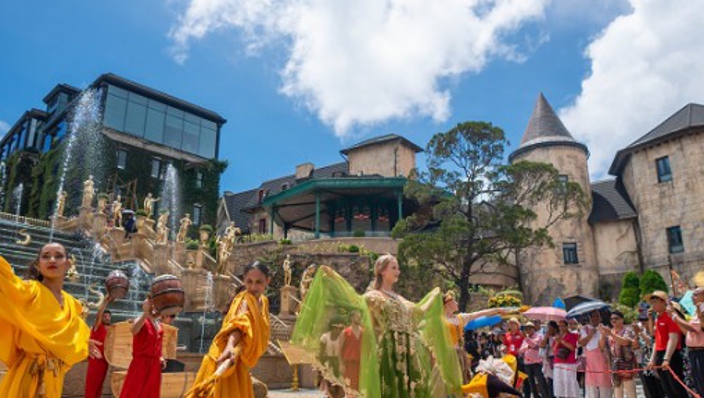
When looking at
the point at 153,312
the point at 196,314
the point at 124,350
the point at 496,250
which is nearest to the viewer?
the point at 153,312

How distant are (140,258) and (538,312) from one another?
14.9m

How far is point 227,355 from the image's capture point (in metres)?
4.36

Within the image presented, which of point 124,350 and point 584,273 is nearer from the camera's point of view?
point 124,350

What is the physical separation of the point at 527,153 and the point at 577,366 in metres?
30.7

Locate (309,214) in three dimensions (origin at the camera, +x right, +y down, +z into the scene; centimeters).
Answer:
(-348, 118, 4483)

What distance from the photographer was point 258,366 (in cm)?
1477

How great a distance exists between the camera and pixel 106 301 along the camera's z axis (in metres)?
7.14

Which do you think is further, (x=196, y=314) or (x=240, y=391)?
(x=196, y=314)

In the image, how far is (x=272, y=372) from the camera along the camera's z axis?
15392 mm

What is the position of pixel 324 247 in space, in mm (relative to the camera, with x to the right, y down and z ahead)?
(-1718, 2977, 34532)

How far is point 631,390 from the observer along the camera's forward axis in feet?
34.1

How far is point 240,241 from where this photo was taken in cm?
3735

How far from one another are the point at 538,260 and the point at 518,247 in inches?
370

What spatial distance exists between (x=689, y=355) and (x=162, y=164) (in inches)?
1682

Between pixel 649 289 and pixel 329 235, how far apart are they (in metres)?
19.9

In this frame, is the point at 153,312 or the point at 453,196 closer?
the point at 153,312

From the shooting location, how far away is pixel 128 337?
943cm

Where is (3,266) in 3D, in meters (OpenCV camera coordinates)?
(-2.39, 0.46, 3.76)

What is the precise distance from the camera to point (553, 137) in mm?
40577

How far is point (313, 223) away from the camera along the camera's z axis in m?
46.7

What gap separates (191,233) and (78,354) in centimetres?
4245

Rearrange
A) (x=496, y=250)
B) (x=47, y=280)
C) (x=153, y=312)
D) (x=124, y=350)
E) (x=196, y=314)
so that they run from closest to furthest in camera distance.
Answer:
(x=47, y=280) → (x=153, y=312) → (x=124, y=350) → (x=196, y=314) → (x=496, y=250)
